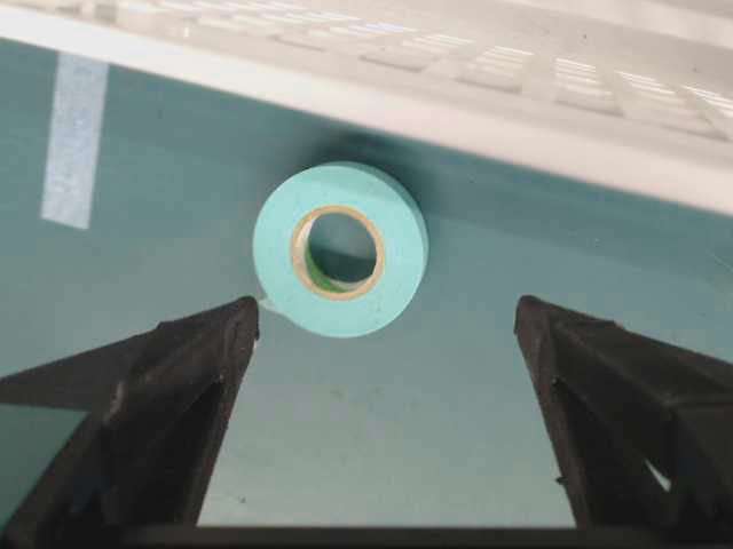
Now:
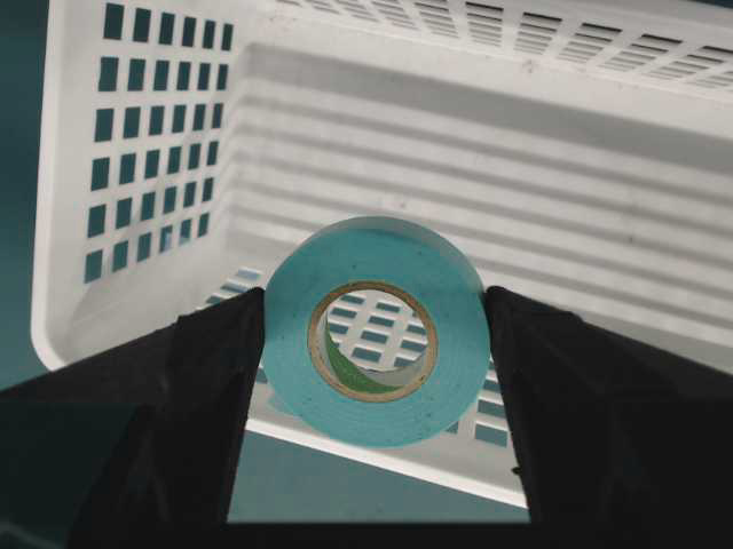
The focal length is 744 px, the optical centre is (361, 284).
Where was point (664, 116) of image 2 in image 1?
out of view
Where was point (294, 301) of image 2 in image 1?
moved
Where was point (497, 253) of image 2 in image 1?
out of view
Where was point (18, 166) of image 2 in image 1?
out of view
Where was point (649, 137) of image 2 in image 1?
out of view
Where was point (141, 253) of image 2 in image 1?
out of view
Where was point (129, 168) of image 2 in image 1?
out of view
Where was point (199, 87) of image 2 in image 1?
out of view
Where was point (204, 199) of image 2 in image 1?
out of view
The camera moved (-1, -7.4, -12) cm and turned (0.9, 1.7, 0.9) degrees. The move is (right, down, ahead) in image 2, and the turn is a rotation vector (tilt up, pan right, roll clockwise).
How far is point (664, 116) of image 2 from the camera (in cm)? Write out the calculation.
Match in image 1: out of view, so can't triangulate
Depth ≈ 29.2 cm
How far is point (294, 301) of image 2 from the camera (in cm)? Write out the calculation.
Match in image 1: it moved, so can't triangulate
Depth ≈ 16.0 cm
